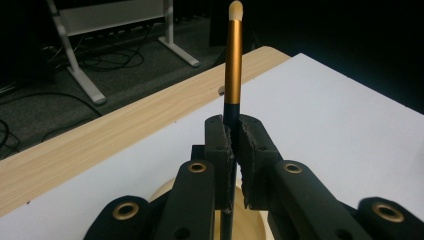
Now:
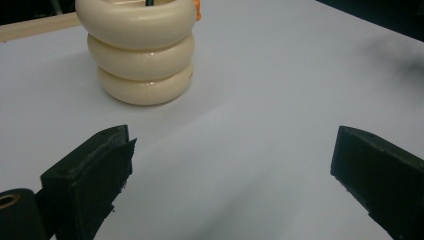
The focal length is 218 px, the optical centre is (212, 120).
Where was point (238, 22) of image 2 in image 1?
[280, 128]
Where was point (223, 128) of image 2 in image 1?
out of view
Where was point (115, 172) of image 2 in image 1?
on the gripper
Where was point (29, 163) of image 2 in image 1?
out of view
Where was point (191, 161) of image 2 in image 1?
out of view
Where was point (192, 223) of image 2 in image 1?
out of view
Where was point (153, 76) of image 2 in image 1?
out of view
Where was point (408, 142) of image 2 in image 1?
out of view
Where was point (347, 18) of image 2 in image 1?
[391, 106]
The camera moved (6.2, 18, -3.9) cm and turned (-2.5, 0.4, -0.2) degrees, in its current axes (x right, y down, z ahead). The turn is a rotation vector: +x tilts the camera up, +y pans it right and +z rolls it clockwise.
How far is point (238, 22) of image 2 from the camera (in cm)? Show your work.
Match in image 1: (280, 128)
Lens distortion: small
With the camera's turn undone = (280, 128) rotated by (2.5, -0.4, 0.2) degrees = (278, 119)
Shift in y = 119 - 22 = 97 px
Pixels from centre = 119 - 120 = -1 px
Depth = (focal length × move down - pixels from centre × move ahead) / shift = (218 × 18 - (-1) × (-3.9)) / 97 = (3924 - 3.9) / 97 = 3920.1 / 97 = 40.4 cm
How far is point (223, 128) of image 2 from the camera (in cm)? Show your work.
Match in image 1: out of view, so can't triangulate
Estimated depth ≈ 22.8 cm
